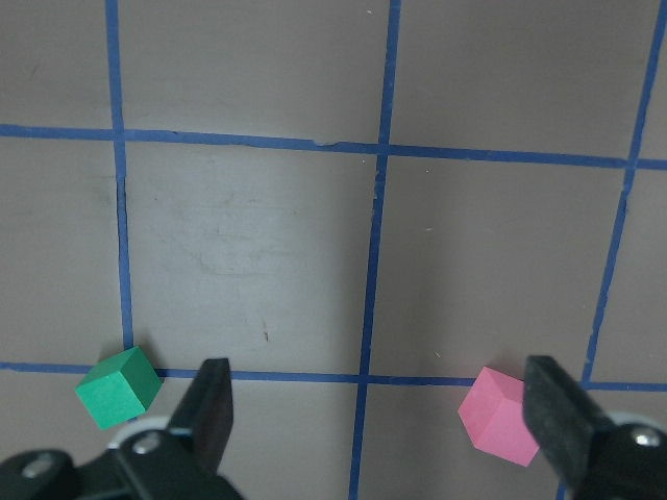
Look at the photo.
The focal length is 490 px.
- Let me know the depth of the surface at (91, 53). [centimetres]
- about 41.5 cm
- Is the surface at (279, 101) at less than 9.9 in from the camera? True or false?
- false
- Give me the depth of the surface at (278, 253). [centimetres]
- about 46.7 cm
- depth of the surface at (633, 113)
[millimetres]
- about 451 mm
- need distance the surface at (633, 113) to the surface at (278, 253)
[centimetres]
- about 35.6 cm
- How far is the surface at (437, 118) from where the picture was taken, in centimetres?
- about 44.3 cm
